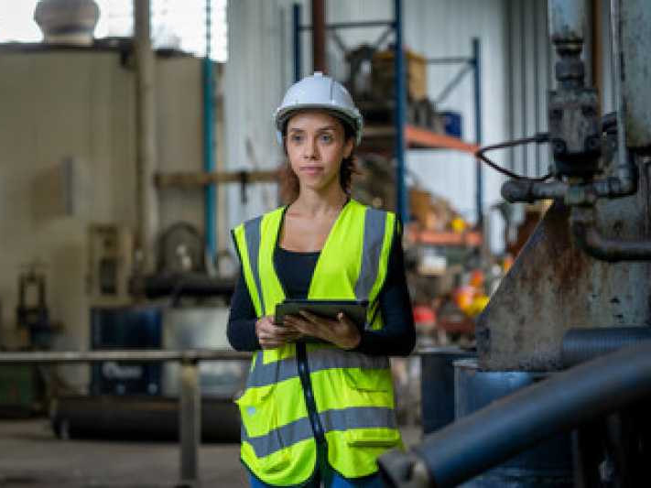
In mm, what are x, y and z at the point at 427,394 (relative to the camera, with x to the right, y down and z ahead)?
(350, 517, 4714)

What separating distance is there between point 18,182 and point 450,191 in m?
11.3

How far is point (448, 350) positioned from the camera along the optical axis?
186 inches

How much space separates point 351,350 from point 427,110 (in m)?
14.6

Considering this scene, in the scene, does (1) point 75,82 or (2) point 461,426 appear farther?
(1) point 75,82

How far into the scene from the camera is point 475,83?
1962 cm

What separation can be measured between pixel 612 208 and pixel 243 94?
1283 centimetres

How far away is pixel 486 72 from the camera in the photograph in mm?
27119

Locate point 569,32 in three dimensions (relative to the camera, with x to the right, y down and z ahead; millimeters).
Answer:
(475, -412, 2671)

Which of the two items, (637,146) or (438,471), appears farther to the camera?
(637,146)

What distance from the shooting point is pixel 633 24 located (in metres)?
2.80

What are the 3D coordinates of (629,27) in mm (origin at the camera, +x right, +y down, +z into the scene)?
(622, -442, 2803)

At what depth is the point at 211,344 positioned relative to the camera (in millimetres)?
12252

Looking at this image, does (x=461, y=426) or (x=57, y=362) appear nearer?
(x=461, y=426)

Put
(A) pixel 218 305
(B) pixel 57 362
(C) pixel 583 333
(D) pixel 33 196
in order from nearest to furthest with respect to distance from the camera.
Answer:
(C) pixel 583 333, (B) pixel 57 362, (A) pixel 218 305, (D) pixel 33 196

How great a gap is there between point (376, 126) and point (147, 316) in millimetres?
4770

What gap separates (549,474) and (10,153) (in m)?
12.0

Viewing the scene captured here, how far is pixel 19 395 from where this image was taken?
1355 centimetres

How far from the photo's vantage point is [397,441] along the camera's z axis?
2871mm

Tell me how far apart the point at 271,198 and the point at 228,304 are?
134 inches

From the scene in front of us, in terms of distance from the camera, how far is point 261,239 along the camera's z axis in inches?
116

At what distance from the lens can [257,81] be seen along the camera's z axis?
1624 centimetres

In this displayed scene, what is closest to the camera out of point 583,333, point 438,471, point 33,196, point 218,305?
point 438,471
